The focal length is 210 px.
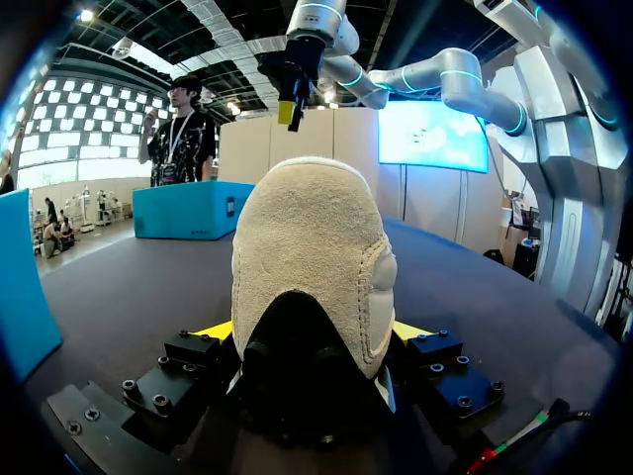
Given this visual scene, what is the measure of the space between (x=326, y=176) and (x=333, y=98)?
6376mm

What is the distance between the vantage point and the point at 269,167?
94.13 inches

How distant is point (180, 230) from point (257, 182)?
2183 mm

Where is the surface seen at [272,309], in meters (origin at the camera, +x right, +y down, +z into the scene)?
(-0.015, 0.024, 0.072)

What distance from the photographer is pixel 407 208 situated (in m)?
2.173

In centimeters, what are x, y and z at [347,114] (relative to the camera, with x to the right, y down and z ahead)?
(37.1, -143.6, 201.0)

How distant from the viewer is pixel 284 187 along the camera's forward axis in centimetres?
8.2

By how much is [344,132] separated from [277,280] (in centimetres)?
238.2

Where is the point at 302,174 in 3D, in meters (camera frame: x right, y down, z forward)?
(-0.005, -0.028, 0.082)

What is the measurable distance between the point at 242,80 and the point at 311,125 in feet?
15.802

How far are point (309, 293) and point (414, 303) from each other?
0.180 m

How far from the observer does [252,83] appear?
449.2 centimetres

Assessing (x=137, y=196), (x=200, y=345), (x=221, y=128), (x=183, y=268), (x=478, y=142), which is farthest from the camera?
(x=221, y=128)

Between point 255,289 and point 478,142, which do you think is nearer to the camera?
point 255,289

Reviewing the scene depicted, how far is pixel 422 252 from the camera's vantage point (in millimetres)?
403

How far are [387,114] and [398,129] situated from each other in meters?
0.190

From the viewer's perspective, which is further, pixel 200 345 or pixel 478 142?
pixel 478 142

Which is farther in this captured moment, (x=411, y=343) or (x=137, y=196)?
(x=137, y=196)

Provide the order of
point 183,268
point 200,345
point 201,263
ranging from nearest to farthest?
1. point 200,345
2. point 183,268
3. point 201,263

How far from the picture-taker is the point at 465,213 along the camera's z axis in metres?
1.631

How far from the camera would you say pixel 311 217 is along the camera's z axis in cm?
8.1

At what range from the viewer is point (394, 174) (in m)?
2.084

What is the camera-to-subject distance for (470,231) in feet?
7.014
